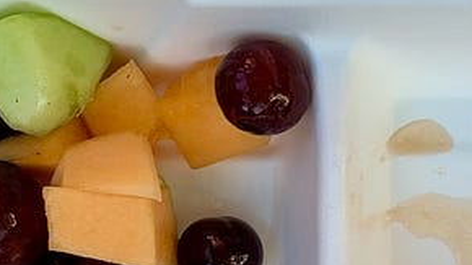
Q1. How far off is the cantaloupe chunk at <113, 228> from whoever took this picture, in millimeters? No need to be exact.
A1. 376

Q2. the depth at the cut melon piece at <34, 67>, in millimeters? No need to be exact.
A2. 376

